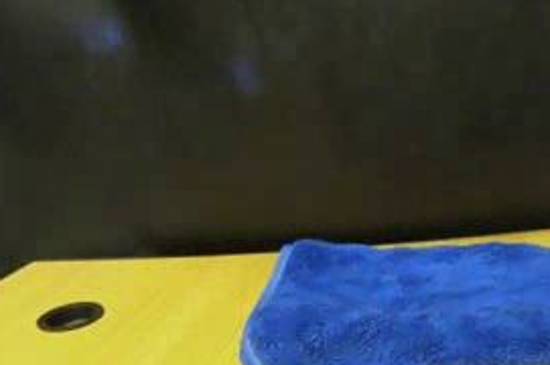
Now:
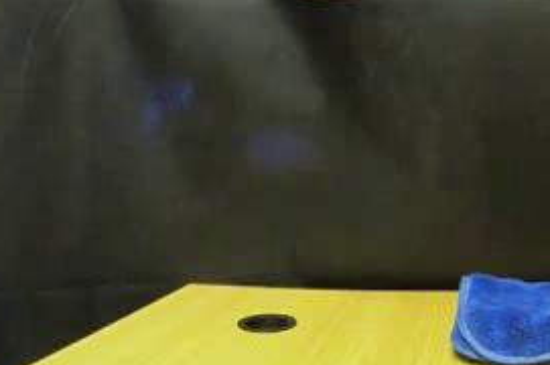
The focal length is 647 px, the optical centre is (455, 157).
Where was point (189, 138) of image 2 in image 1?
out of view
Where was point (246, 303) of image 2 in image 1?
[65, 288]
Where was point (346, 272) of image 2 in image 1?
[198, 233]
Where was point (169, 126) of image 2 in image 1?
out of view
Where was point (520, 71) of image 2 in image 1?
out of view
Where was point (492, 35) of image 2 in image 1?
out of view
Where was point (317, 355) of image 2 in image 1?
out of view
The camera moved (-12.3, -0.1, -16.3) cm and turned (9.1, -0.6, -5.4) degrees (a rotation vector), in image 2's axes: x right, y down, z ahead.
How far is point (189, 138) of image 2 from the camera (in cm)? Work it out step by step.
In image 1: out of view, so can't triangulate
Depth by eye ≈ 65.3 cm
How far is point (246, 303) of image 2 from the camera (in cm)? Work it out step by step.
In image 1: (65, 288)
Lens distortion: too large to triangulate
Depth by eye ≈ 61.1 cm
